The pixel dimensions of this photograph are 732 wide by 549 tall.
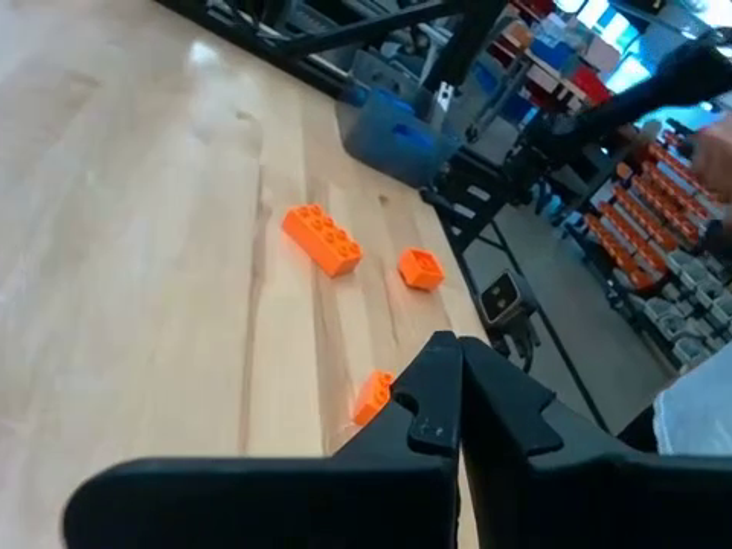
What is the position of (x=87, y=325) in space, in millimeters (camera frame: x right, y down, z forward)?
(-140, 26, 261)

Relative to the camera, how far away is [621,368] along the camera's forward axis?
2.608 m

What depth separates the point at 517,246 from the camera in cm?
321.3

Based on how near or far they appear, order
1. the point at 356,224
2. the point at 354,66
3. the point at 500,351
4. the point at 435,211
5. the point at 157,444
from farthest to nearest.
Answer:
the point at 354,66, the point at 435,211, the point at 356,224, the point at 500,351, the point at 157,444

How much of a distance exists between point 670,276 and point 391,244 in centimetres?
351.7

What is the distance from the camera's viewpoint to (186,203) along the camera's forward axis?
1.249 feet

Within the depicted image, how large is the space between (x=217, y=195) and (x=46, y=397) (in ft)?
0.715

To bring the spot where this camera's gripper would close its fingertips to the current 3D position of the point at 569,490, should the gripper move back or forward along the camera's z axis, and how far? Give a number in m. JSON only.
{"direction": "back", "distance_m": 0.061}

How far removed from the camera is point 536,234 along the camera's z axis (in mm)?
3660

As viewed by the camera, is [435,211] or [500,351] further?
[435,211]

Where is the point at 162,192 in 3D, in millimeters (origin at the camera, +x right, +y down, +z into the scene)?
(-148, -60, 375)

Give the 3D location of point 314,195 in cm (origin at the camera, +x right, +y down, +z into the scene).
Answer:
(-4.9, -7.8, 49.9)

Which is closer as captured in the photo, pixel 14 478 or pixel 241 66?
pixel 14 478

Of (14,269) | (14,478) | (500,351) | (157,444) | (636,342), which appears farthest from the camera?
(636,342)

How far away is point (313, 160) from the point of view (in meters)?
0.560

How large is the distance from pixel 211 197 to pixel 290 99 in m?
0.309

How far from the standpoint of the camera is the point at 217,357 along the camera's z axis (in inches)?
11.34

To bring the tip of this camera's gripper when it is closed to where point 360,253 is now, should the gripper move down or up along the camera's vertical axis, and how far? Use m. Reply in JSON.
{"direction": "up", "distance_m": 0.038}

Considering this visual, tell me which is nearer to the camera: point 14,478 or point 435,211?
point 14,478

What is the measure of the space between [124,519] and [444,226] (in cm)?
60.2

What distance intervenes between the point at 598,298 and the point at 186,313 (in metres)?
3.490

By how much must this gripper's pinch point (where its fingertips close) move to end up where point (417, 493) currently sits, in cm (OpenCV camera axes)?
(-1.6, -0.5, -7.3)

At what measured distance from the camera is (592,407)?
2.133 meters

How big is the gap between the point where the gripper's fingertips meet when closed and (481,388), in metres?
0.030

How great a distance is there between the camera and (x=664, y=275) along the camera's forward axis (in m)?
3.326

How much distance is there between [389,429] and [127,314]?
0.252 metres

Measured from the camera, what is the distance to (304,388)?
1.000ft
